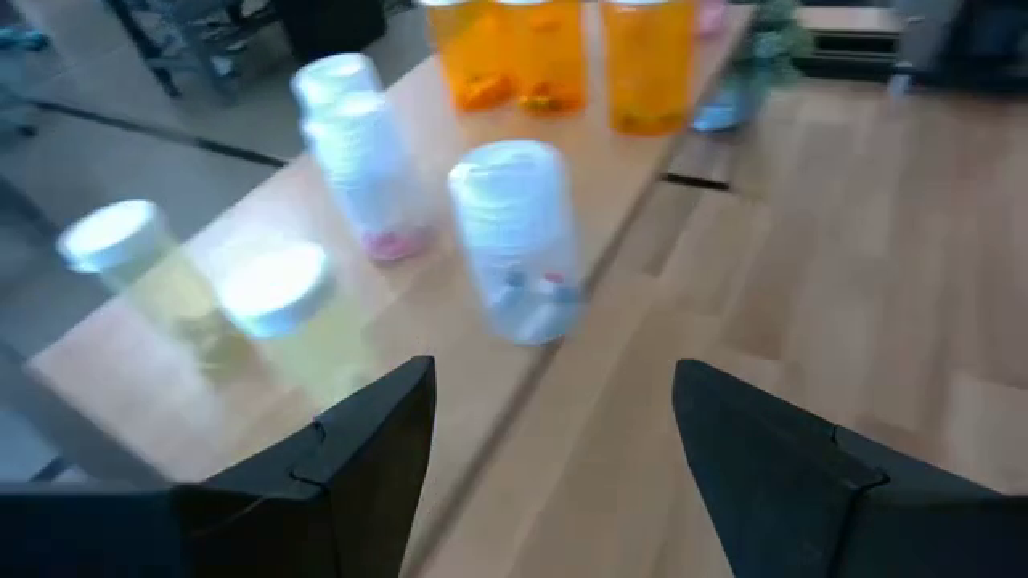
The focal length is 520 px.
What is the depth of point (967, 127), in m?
0.443
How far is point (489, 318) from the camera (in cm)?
19.0
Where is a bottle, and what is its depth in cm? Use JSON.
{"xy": [508, 177], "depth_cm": 14.6}
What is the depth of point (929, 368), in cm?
30.2
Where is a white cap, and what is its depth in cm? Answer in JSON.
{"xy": [277, 289], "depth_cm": 12.7}
